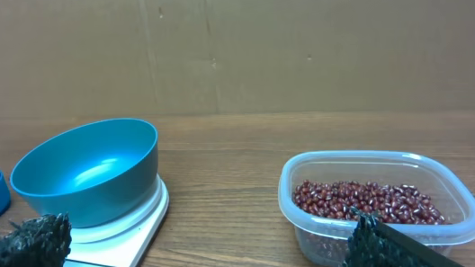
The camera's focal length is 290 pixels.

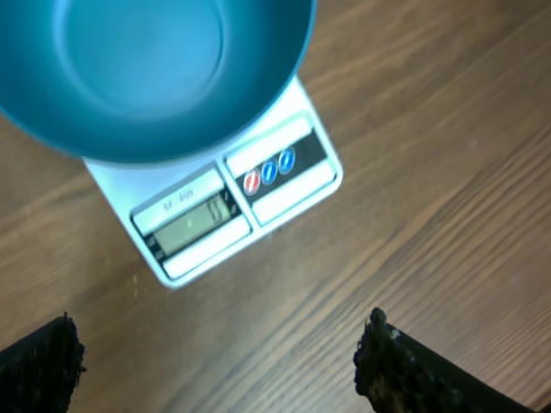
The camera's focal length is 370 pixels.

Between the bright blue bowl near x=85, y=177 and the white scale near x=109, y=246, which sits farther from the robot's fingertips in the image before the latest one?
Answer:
The bright blue bowl.
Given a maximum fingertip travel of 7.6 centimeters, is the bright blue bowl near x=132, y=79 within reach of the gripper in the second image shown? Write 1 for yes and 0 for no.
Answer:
0
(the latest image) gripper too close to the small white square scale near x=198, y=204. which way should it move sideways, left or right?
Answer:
Right.
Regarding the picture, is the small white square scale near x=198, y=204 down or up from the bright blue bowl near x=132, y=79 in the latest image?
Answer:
Down.
